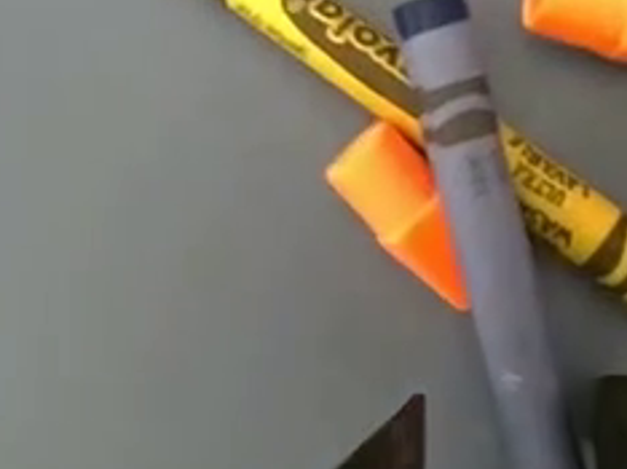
**Suppose the picture is mirrored top-to-bottom. Is the blue crayon located at 505,328 then to the right or left of the orange stub?**
right

**If a cursor that belongs on the orange stub sat on the yellow crayon located at 550,202 instead, which way would it be off, left or right?**
right

**If you index the photo as a matrix with rows counted from the top, does the blue crayon located at 505,328 sit in an earlier row than the yellow crayon located at 550,202?**
no

**Drag the blue crayon located at 505,328 horizontally toward the nearest side edge of the frame. Which of its sides is at the back, right or left?**
left

